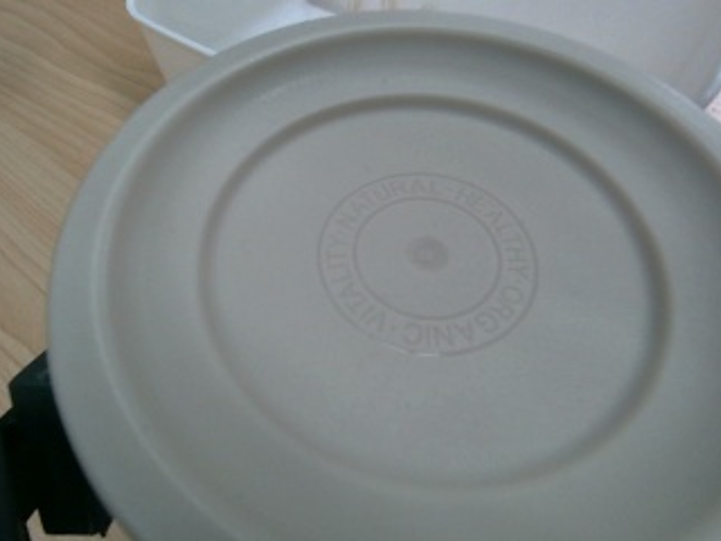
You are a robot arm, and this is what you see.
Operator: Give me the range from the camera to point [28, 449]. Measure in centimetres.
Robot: 6.1
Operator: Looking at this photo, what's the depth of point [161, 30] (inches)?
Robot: 7.8
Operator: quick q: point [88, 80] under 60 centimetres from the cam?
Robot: yes
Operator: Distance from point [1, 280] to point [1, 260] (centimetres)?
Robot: 1.1
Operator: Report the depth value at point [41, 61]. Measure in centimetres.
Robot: 27.5
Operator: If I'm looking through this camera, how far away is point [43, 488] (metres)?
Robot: 0.061
